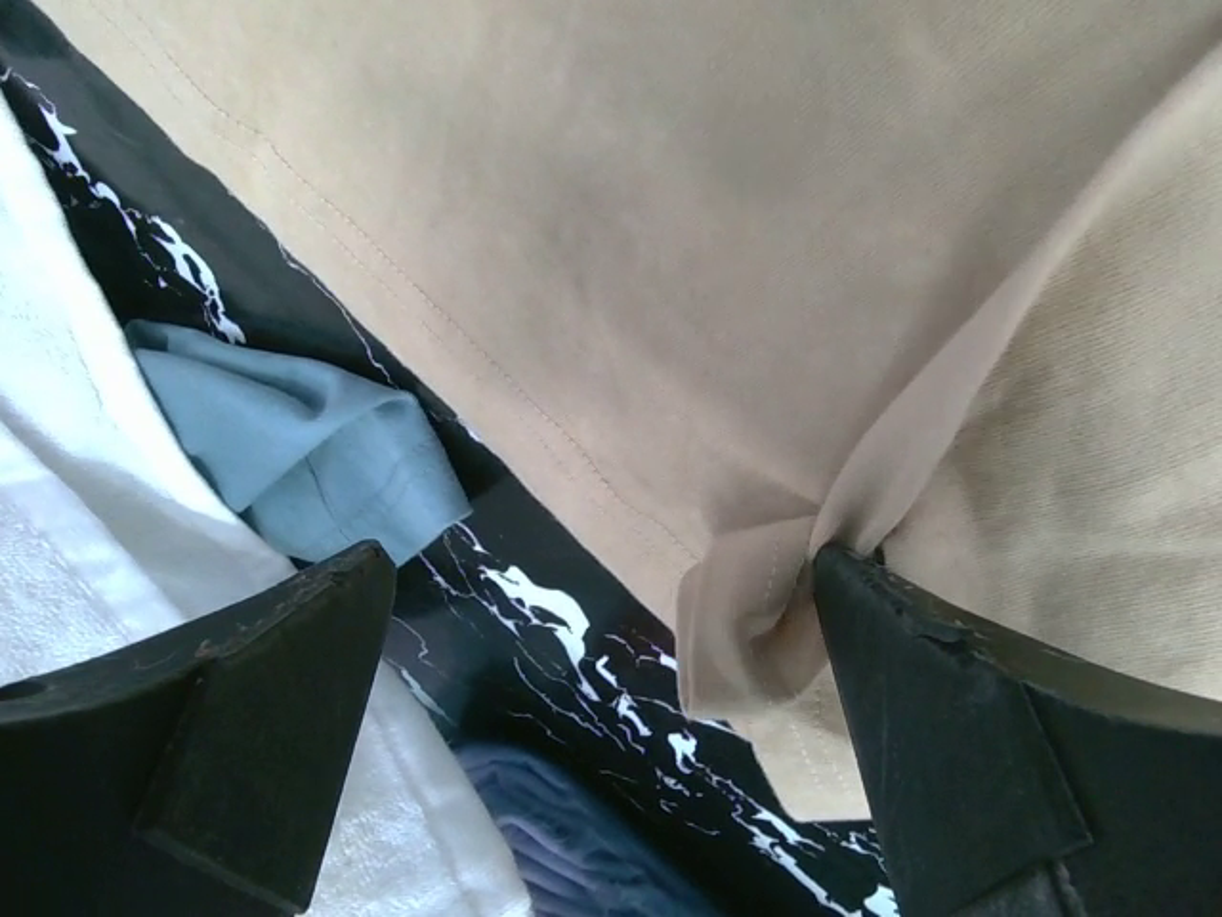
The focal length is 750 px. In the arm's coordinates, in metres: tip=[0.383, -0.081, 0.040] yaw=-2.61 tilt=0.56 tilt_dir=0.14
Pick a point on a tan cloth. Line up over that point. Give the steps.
Tan cloth: pixel (715, 253)
Spot straight below the gripper: (667, 485)
Error right in the picture ≈ 0.006 m
Error up in the picture ≈ 0.056 m
Picture right, in the arm's axes = (cos(yaw), sin(yaw)) = (cos(-2.61), sin(-2.61)) = (-0.862, -0.507)
Picture up, in the arm's axes = (-sin(yaw), cos(yaw)) = (0.507, -0.862)
Move = error right · picture right + error up · picture up = 0.006 · (-0.862, -0.507) + 0.056 · (0.507, -0.862) = (0.023, -0.051) m
New position = tip + move = (0.383, -0.081) + (0.023, -0.051) = (0.406, -0.132) m
Length of the move = √(0.023² + (-0.051)²) = 0.056 m
Already lined up (within 0.02 m)? 0.056 ≥ 0.02, so no
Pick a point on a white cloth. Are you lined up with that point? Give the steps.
White cloth: pixel (121, 545)
Spot straight below the gripper: (667, 485)
Error right in the picture ≈ -0.162 m
Error up in the picture ≈ -0.057 m
Picture right, in the arm's axes = (cos(yaw), sin(yaw)) = (cos(-2.61), sin(-2.61)) = (-0.862, -0.507)
Picture up, in the arm's axes = (-sin(yaw), cos(yaw)) = (0.507, -0.862)
Move = error right · picture right + error up · picture up = -0.162 · (-0.862, -0.507) + (-0.057) · (0.507, -0.862) = (0.111, 0.131) m
New position = tip + move = (0.383, -0.081) + (0.111, 0.131) = (0.494, 0.050) m
Length of the move = √(0.111² + 0.131²) = 0.172 m
Lined up (within 0.02 m)? 0.172 ≥ 0.02, so no
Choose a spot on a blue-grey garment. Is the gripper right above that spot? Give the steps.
Blue-grey garment: pixel (329, 459)
Spot straight below the gripper: (667, 485)
Error right in the picture ≈ -0.113 m
Error up in the picture ≈ -0.034 m, after correcting for the viewing angle (in raw pixels, the point is above the landing spot)
Picture right, in the arm's axes = (cos(yaw), sin(yaw)) = (cos(-2.61), sin(-2.61)) = (-0.862, -0.507)
Picture up, in the arm's axes = (-sin(yaw), cos(yaw)) = (0.507, -0.862)
Move = error right · picture right + error up · picture up = -0.113 · (-0.862, -0.507) + (-0.034) · (0.507, -0.862) = (0.080, 0.087) m
New position = tip + move = (0.383, -0.081) + (0.080, 0.087) = (0.463, 0.006) m
Length of the move = √(0.080² + 0.087²) = 0.118 m
Lined up (within 0.02 m)? 0.118 ≥ 0.02, so no
